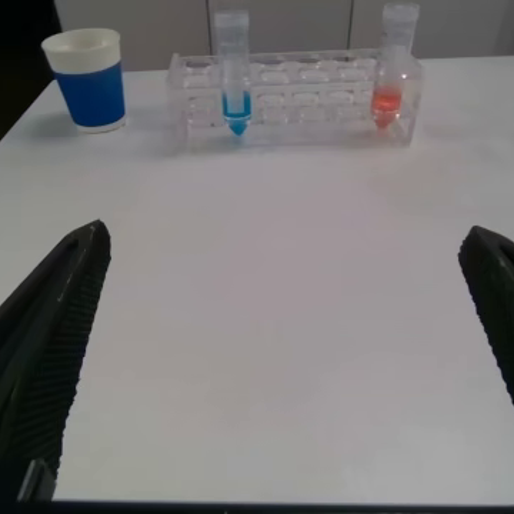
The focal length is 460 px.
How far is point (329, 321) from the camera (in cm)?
29.3
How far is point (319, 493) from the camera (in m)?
0.215
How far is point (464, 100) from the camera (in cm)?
53.0
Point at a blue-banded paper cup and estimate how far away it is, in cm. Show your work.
Pixel: (83, 50)
Edges: (79, 30), (87, 131)
Size in the image = √((87 - 79)² + (131 - 30)²) = 101 px
Real size ≈ 10.5 cm
Distance from the camera = focal length · real size / size in the image = 460 · 10.5 / 101 = 47.8 cm
